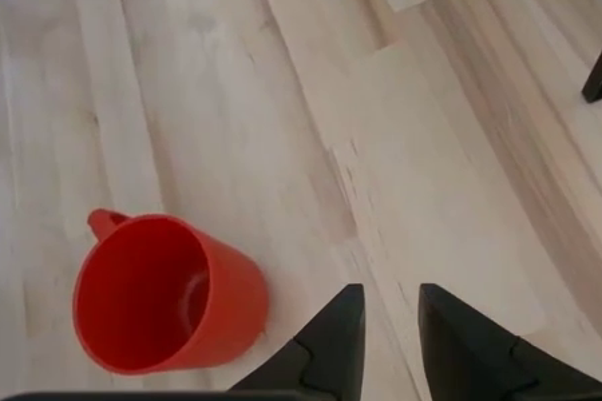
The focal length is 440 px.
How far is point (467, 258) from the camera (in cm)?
29.3
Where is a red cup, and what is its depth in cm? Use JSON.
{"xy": [166, 293], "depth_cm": 30.1}
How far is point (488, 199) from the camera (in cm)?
30.1
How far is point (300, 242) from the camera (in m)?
0.320
